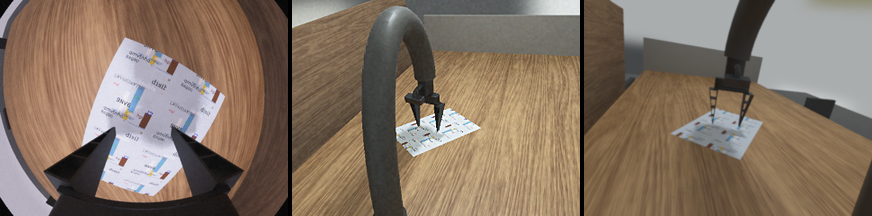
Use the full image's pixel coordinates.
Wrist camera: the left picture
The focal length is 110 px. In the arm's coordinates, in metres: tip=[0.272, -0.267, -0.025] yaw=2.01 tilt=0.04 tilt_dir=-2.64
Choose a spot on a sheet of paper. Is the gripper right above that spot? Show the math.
Sheet of paper: pixel (148, 116)
Where the gripper would land: (143, 125)
Error right in the image ~ 0.008 m
Error up in the image ~ 0.016 m
Image right, in the arm's axes = (cos(yaw), sin(yaw)) = (cos(2.01), sin(2.01)) = (-0.425, 0.905)
Image up, in the arm's axes = (-sin(yaw), cos(yaw)) = (-0.905, -0.425)
Move = error right * image right + error up * image up = 0.008 * (-0.425, 0.905) + 0.016 * (-0.905, -0.425) = (-0.018, 0.000) m
Target = tip + move = (0.272, -0.267) + (-0.018, 0.000) = (0.254, -0.267) m
Length of the move = sqrt((-0.018)**2 + 0.000**2) = 0.018 m
Lined up (within 0.02 m)? 0.018 < 0.02, so yes
